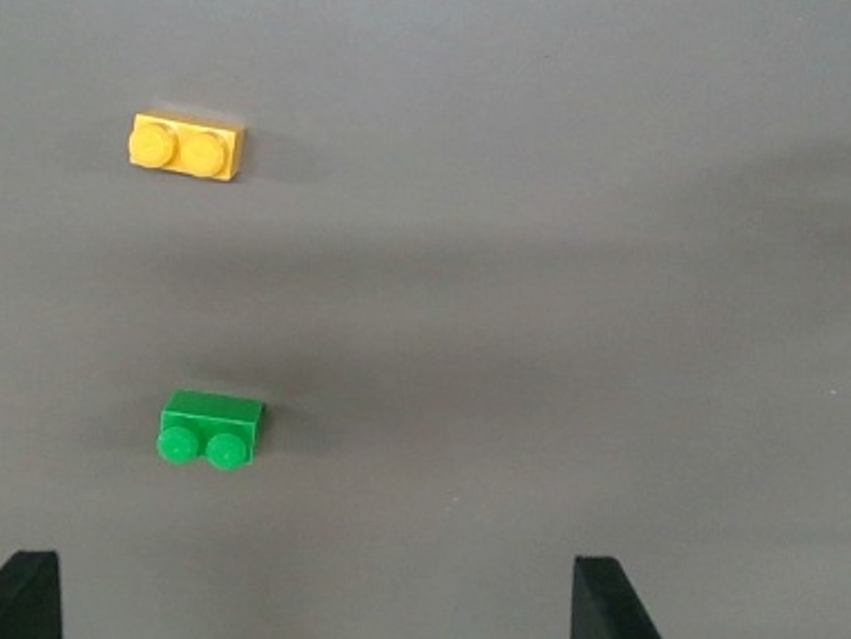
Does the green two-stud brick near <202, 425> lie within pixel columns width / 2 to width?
no
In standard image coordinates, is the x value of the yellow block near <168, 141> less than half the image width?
yes
